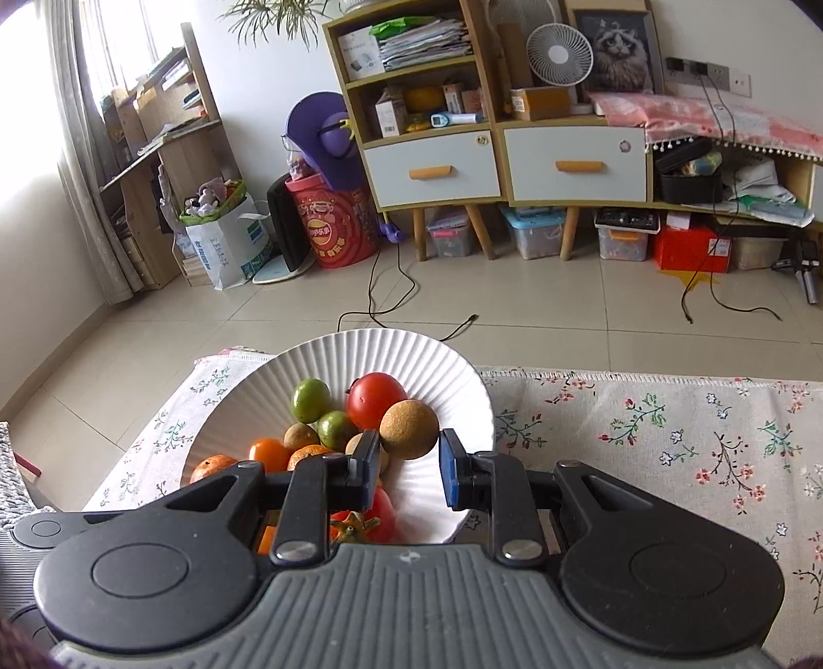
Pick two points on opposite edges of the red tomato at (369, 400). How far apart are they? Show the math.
Real span ≈ 3.7 cm
Edge pixels: (351, 420), (393, 377)
Span in pixels = √((393 − 351)² + (420 − 377)²) = 60 px
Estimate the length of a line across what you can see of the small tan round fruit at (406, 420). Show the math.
Real span ≈ 2.2 cm
Edge pixels: (402, 401), (416, 458)
Span in pixels = √((416 − 402)² + (458 − 401)²) = 59 px
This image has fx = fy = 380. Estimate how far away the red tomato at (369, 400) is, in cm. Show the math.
Depth = focal length × real span ÷ span in pixels = 380 × 3.7 ÷ 60 = 23.4 cm
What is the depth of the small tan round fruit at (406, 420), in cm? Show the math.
Depth = focal length × real span ÷ span in pixels = 380 × 2.2 ÷ 59 = 14.2 cm
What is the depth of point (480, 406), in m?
0.208
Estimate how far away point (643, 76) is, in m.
0.725
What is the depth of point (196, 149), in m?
1.316
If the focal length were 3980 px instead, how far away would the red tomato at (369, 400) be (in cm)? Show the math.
Depth = focal length × real span ÷ span in pixels = 3980 × 3.7 ÷ 60 = 245.4 cm
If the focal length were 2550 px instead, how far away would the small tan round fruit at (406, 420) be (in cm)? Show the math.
Depth = focal length × real span ÷ span in pixels = 2550 × 2.2 ÷ 59 = 95.1 cm
